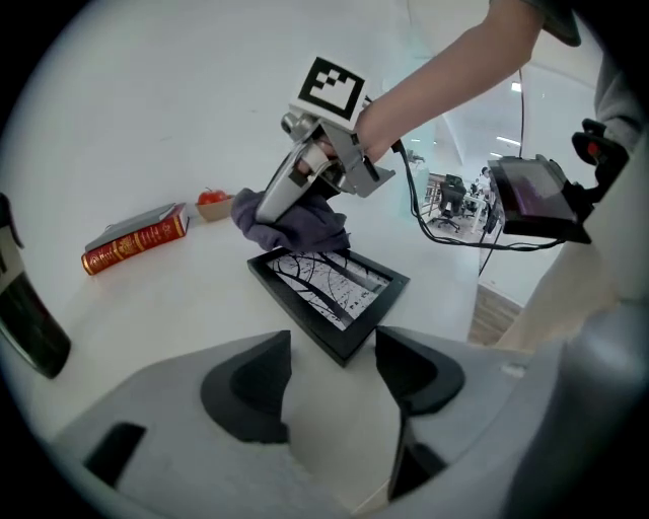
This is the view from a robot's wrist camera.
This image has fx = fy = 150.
At which pixel can you see a dark grey cloth, and how far away, in mm? It may not be in the frame, in which case answer "missing".
(292, 222), 176 mm
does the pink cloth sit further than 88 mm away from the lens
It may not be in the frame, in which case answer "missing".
missing
